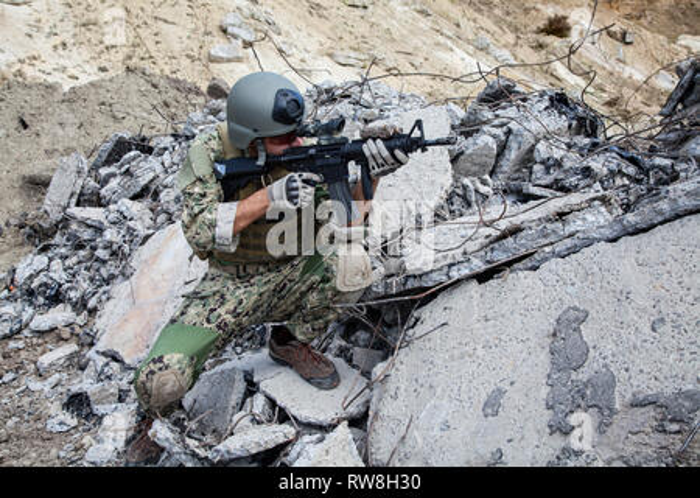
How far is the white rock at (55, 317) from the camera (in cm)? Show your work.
Edges: (28, 327), (76, 314)
Actual span ≈ 32.7 cm
Span in pixels = √((76 − 28)² + (327 − 314)²) = 50 px
Focal length ≈ 570 px
Distance from the camera = focal length × actual span ÷ span in pixels = 570 × 32.7 ÷ 50 = 372.8 cm
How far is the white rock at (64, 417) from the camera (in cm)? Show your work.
Edges: (46, 420), (78, 420)
Actual span ≈ 16.3 cm
Span in pixels = 78 − 46 = 32 px
Distance from the camera = focal length × actual span ÷ span in pixels = 570 × 16.3 ÷ 32 = 290.3 cm
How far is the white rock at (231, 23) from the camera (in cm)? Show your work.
Edges: (220, 22), (242, 22)
Actual span ≈ 32.9 cm
Span in pixels = 242 − 220 = 22 px
Distance from the camera = focal length × actual span ÷ span in pixels = 570 × 32.9 ÷ 22 = 852.4 cm
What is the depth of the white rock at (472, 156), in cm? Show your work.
Edges: (453, 159), (496, 159)
Actual span ≈ 27.7 cm
Span in pixels = 496 − 453 = 43 px
Distance from the camera = focal length × actual span ÷ span in pixels = 570 × 27.7 ÷ 43 = 367.2 cm
